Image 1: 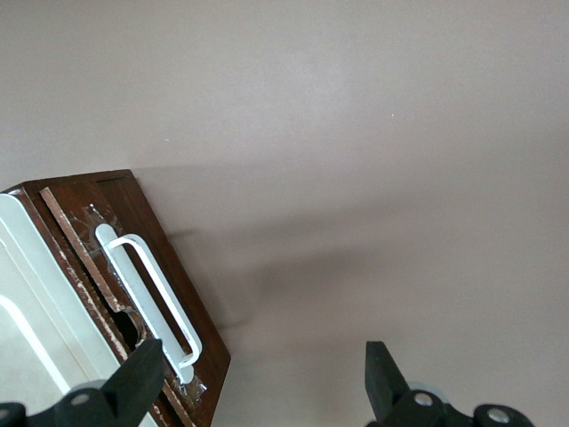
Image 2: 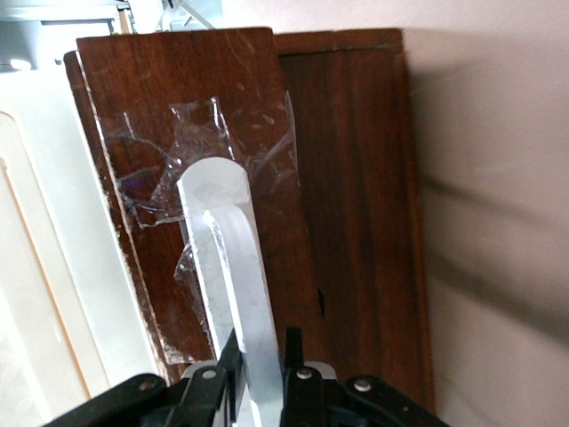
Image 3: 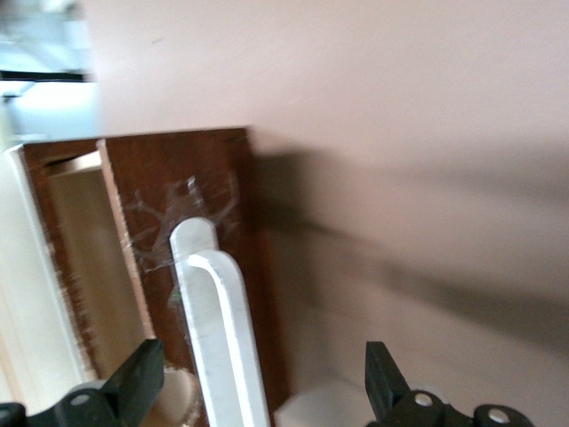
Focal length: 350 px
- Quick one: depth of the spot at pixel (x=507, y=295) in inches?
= 10.3
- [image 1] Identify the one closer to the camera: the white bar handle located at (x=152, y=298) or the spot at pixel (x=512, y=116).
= white bar handle located at (x=152, y=298)
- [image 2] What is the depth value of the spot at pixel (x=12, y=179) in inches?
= 7.0
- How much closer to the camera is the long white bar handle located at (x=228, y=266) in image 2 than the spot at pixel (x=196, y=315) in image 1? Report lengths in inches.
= 16.6
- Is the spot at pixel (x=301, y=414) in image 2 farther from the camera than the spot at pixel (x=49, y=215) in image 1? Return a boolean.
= false
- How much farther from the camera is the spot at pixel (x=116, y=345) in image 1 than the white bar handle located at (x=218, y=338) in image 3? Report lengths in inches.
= 2.6
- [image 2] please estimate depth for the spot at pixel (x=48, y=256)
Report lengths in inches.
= 7.5
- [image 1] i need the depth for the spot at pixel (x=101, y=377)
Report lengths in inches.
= 12.8
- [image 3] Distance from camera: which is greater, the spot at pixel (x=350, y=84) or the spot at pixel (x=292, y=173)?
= spot at pixel (x=292, y=173)
